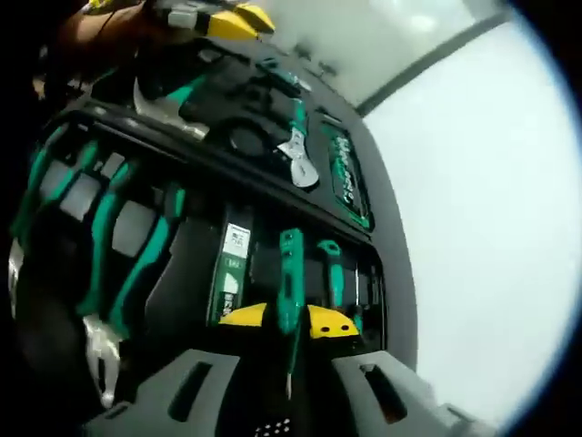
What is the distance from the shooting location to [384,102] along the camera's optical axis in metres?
0.695

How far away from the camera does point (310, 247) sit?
0.158 metres

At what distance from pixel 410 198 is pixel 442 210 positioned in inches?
4.60

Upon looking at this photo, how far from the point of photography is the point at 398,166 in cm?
55.5

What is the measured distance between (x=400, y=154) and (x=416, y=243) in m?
0.324

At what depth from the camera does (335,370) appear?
50 millimetres

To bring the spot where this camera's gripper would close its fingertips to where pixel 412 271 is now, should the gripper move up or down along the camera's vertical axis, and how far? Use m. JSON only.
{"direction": "down", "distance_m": 0.080}

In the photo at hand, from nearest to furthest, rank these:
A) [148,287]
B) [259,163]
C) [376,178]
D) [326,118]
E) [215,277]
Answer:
[148,287], [215,277], [259,163], [326,118], [376,178]

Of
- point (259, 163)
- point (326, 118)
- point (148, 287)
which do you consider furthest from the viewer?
point (326, 118)

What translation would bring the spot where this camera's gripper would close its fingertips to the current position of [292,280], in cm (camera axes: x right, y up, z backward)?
(-0.9, 1.4, 0.4)

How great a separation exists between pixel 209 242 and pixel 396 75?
1012 mm

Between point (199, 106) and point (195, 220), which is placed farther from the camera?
point (199, 106)

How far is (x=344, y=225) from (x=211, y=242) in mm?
137

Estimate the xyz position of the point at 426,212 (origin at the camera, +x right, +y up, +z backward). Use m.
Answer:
(0.369, 0.015, -0.424)

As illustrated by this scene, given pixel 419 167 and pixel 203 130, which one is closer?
pixel 203 130

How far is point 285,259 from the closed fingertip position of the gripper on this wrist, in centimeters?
3.1

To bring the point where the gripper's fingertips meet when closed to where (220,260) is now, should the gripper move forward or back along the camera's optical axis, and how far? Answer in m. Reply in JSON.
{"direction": "back", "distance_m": 0.022}

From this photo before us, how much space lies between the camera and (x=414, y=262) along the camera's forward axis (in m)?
0.407

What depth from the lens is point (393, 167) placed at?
57.3cm

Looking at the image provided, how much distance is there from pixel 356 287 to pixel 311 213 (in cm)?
8.9

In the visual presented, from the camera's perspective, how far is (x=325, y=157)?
239 mm

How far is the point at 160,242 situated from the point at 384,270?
0.232m

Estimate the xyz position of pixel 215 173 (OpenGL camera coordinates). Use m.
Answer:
(-0.052, 0.032, -0.126)

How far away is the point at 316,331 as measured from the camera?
0.077 meters

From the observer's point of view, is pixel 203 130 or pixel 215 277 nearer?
pixel 215 277

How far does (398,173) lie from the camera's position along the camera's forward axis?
0.546 metres

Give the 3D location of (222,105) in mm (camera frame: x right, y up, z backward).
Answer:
(-68, 115, -162)
